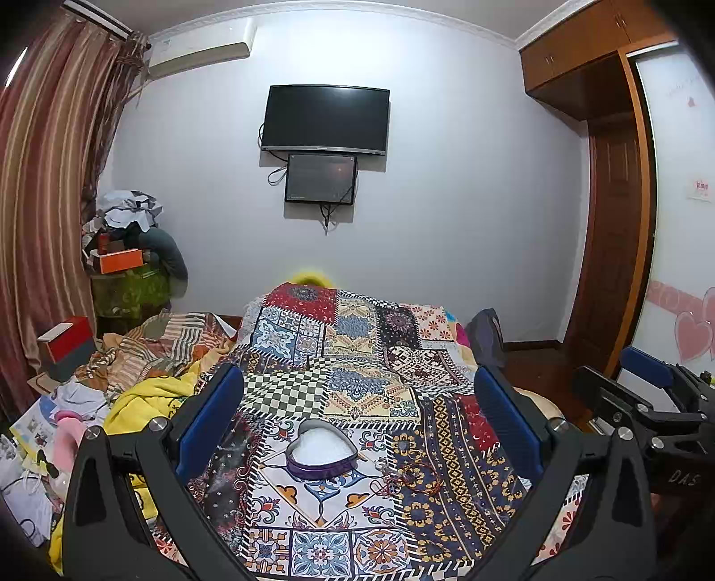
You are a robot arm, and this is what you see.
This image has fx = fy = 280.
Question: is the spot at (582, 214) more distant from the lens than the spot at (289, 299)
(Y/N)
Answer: Y

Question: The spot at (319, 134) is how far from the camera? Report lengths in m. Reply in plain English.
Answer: The spot at (319, 134) sits about 1.39 metres away.

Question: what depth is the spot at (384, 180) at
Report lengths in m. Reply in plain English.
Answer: It's roughly 1.56 metres from the lens.

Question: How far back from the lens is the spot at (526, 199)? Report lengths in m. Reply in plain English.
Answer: It's roughly 1.63 metres from the lens.

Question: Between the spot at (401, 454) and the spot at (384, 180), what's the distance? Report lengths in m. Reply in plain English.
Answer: It's about 1.49 metres.

